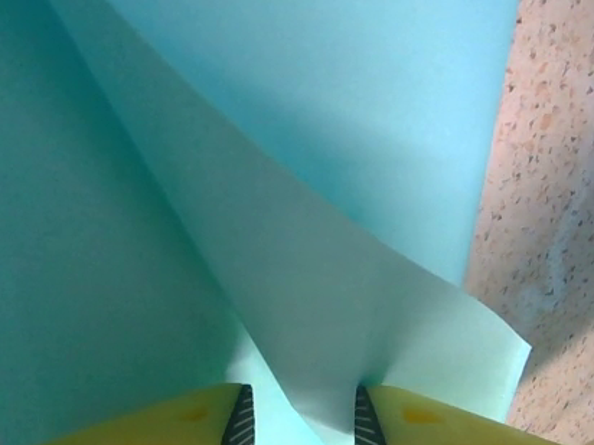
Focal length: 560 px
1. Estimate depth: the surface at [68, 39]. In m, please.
0.059 m.
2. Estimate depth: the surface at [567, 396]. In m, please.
0.219 m.
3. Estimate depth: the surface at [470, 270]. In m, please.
0.133 m.
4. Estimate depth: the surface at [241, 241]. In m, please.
0.082 m.
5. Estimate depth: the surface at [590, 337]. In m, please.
0.209 m.
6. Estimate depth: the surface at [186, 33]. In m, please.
0.067 m.
